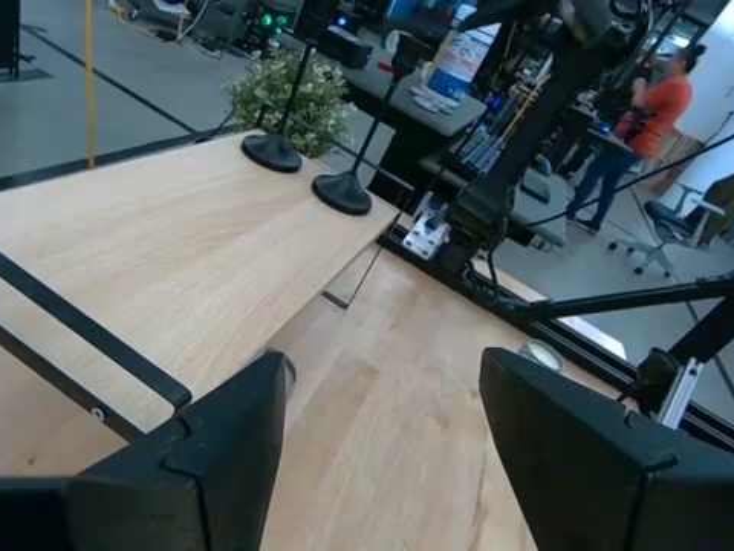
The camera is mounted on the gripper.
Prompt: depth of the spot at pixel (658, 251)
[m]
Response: 3.90 metres

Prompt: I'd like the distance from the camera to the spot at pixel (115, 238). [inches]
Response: 12 inches

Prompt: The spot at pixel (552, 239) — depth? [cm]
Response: 106 centimetres

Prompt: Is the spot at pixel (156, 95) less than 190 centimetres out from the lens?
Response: No

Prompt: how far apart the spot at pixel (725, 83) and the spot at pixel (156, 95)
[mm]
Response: 4506 millimetres

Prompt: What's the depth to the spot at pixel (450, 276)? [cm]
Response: 79 centimetres

